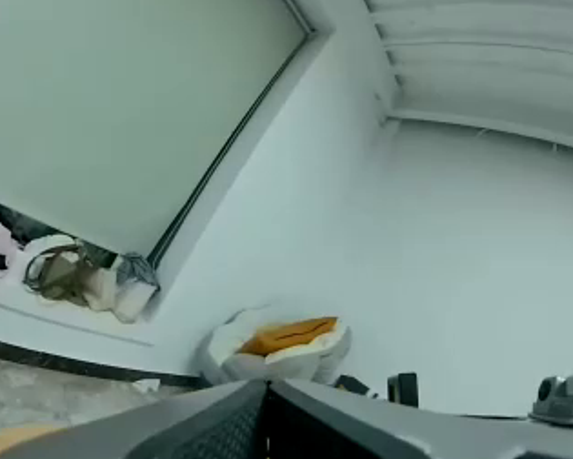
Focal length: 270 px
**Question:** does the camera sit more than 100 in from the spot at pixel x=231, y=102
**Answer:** no

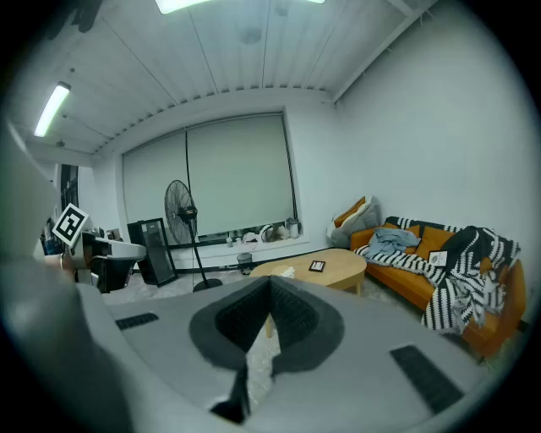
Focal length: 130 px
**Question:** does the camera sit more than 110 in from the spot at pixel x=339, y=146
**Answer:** no

